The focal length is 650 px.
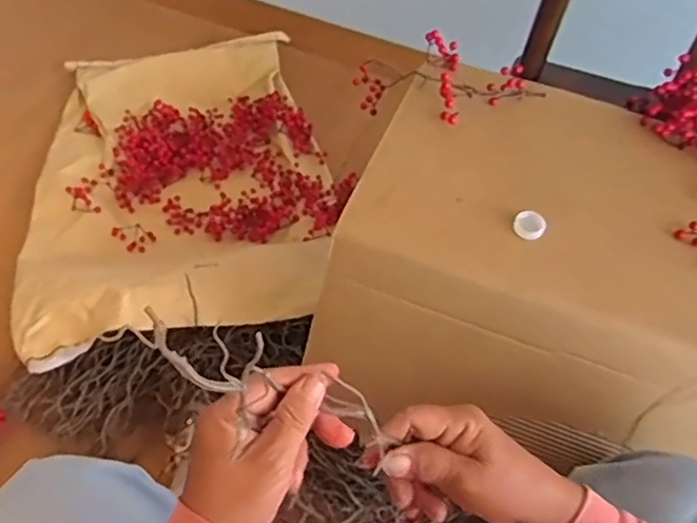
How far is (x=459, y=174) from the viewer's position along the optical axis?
767 millimetres

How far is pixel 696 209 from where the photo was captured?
76.8 centimetres

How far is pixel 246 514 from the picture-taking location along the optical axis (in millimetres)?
345

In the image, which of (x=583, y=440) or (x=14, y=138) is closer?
(x=583, y=440)

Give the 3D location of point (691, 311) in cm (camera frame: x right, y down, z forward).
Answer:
(35.9, 5.2, 69.0)

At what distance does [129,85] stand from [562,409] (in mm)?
1062

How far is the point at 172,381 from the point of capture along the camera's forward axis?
3.117 feet

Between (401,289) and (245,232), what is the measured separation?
1.700 ft

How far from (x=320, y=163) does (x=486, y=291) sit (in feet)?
2.269

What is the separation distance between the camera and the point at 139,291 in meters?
0.855

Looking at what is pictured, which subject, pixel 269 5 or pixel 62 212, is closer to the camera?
pixel 62 212

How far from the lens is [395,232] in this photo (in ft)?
2.337

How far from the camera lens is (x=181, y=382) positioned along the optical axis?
0.950 meters

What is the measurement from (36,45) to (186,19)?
352 mm

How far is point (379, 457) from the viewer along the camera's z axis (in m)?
0.414

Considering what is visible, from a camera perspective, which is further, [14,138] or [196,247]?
[14,138]

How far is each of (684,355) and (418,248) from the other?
0.294 meters

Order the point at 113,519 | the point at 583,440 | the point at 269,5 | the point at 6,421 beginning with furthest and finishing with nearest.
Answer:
the point at 269,5 > the point at 6,421 > the point at 583,440 > the point at 113,519

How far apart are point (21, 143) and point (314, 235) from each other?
73.8 centimetres

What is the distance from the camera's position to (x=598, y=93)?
90.3 centimetres

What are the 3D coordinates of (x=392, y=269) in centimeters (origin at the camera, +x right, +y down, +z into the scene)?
(4.8, 0.9, 71.1)

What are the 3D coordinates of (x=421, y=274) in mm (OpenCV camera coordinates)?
(78, 14, 706)

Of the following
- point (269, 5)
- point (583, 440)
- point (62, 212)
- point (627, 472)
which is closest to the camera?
point (627, 472)
